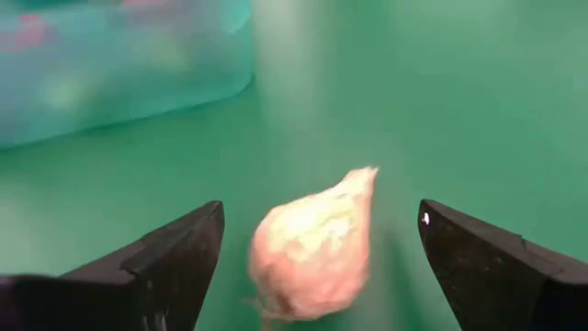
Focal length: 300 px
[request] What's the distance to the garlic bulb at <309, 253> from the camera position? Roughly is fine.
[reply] approximately 4 in
